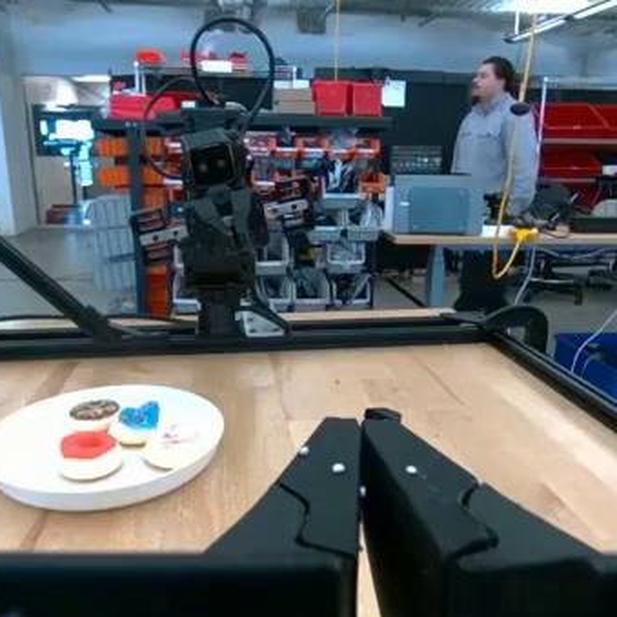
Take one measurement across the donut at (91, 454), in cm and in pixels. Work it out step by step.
Physical span ≈ 4.4 cm
Opposite edges: (63, 458), (121, 453)
Span in the image = √((121 − 63)² + (458 − 453)²) = 58 px
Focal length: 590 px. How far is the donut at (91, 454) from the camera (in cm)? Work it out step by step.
Distance = focal length × physical span ÷ span in the image = 590 × 4.4 ÷ 58 = 44.8 cm
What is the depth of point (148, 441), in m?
0.485
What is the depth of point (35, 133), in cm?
459.4
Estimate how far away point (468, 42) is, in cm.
464.5
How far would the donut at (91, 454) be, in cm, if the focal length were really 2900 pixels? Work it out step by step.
Distance = focal length × physical span ÷ span in the image = 2900 × 4.4 ÷ 58 = 220.0 cm
